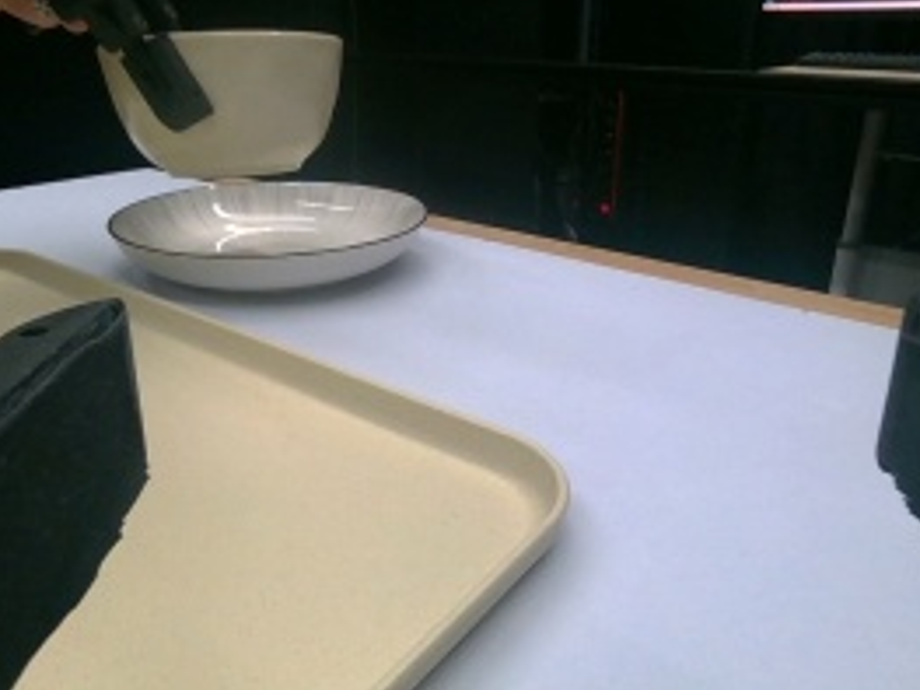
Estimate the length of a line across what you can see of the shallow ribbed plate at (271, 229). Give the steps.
True span ≈ 16.8 cm
Edge pixels: (110, 234), (418, 234)
Apparent span = 418 - 110 = 308 px
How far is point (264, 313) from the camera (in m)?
0.373
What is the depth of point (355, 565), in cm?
20.0
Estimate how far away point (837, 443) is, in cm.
26.7
